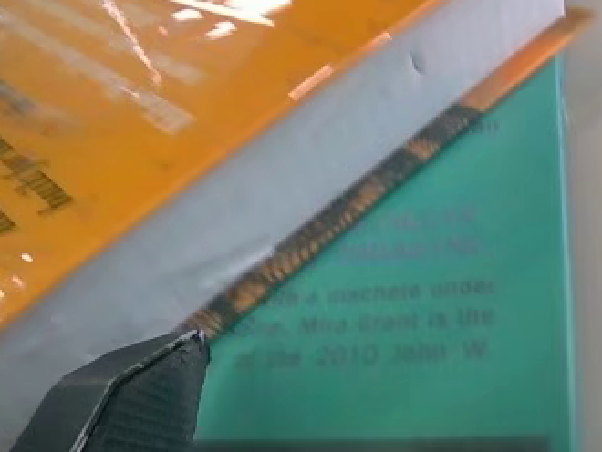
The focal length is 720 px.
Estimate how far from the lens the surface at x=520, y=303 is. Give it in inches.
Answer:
about 4.5 in
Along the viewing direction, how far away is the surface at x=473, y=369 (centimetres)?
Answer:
about 10.8 cm
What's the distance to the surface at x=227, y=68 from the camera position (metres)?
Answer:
about 0.145 m
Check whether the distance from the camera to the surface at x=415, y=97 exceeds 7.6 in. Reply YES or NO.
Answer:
NO
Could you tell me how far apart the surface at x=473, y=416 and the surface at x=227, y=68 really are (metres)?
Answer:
about 0.083 m
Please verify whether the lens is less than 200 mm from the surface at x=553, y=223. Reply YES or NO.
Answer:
YES
